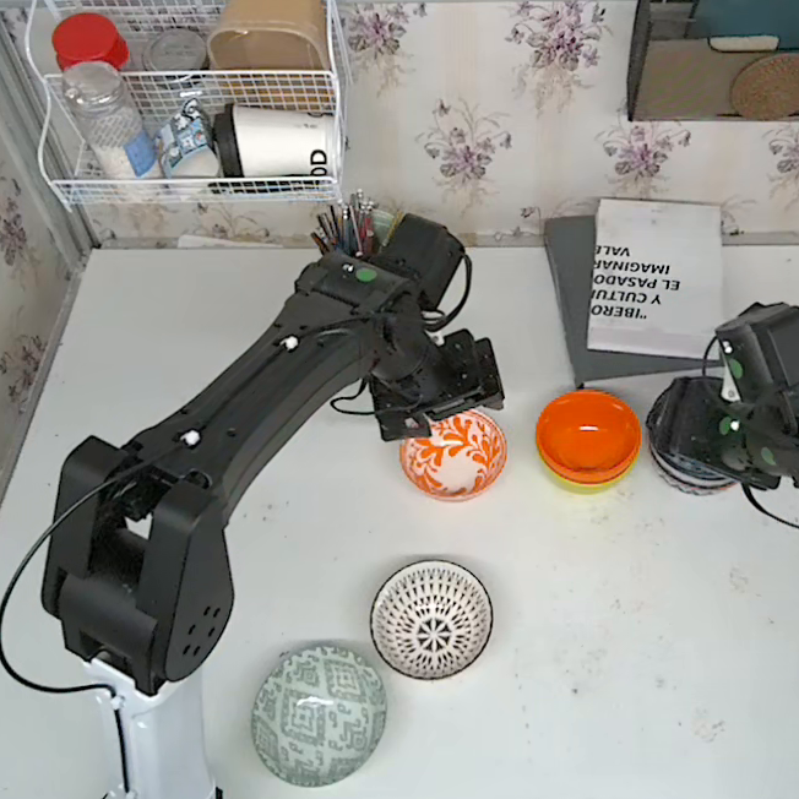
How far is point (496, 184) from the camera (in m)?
1.212
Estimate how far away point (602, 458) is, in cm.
95.7
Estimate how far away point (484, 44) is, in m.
1.062
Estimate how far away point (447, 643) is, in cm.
86.2
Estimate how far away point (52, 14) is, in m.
0.960
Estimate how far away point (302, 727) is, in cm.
81.9
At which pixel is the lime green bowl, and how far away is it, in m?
(576, 489), 0.977 m
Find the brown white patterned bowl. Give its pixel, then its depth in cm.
(431, 619), 87.7 cm
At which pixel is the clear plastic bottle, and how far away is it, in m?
(102, 108), 0.868 m
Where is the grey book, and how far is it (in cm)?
(572, 242), 125.2 cm
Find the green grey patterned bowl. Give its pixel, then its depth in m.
(320, 708), 0.829 m
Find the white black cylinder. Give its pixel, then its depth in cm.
(250, 141), 93.8 cm
